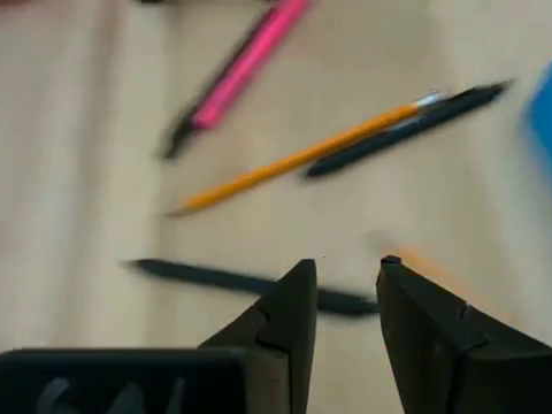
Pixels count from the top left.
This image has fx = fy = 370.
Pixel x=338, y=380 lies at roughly 180 mm from the camera.
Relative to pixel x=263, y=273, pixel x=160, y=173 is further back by 35 mm.
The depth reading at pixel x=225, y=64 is 259 mm.
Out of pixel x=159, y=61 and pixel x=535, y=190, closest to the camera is pixel x=535, y=190.
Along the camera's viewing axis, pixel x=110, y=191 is 242 mm out.
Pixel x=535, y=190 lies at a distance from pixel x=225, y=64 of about 211 mm.
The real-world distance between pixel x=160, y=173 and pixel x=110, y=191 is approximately 32 mm.
